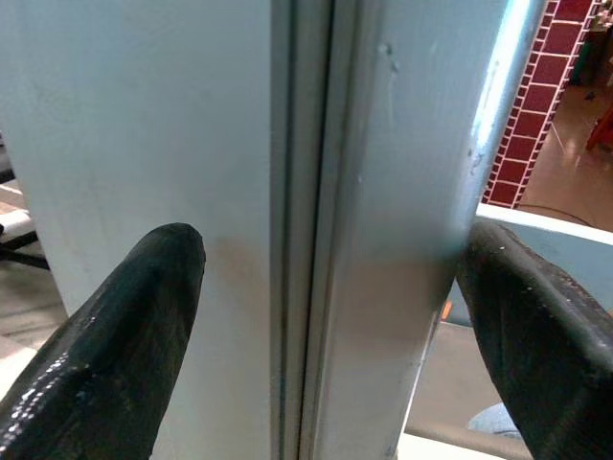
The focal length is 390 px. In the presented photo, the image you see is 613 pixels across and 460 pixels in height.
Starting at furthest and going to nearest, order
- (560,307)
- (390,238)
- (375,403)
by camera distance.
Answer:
1. (375,403)
2. (390,238)
3. (560,307)

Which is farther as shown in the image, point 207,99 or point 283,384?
point 283,384

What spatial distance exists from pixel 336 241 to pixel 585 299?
0.047 meters

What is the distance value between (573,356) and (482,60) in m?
0.051

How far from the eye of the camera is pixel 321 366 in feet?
0.375

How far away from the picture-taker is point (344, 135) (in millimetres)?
76

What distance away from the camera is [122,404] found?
0.199 ft

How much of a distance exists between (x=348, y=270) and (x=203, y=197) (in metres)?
0.041

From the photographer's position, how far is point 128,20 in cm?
8.4

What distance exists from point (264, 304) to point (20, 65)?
0.091 metres

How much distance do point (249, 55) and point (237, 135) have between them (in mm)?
18

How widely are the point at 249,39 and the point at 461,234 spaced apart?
0.061 metres

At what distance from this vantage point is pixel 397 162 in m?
0.076

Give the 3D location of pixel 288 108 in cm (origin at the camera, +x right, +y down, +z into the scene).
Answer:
(-0.4, -2.5, 8.2)

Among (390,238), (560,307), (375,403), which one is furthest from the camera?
(375,403)

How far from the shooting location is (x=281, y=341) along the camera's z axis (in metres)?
0.119

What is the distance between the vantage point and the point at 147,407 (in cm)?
6.8

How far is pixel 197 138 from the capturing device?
92 millimetres

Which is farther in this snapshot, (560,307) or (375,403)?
(375,403)

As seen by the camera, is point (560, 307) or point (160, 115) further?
point (160, 115)

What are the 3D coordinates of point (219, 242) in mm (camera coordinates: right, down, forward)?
(-23, 4, 105)

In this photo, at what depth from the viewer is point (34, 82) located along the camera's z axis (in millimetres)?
102

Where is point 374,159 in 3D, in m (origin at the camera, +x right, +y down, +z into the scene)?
(0.014, -0.013, 0.076)
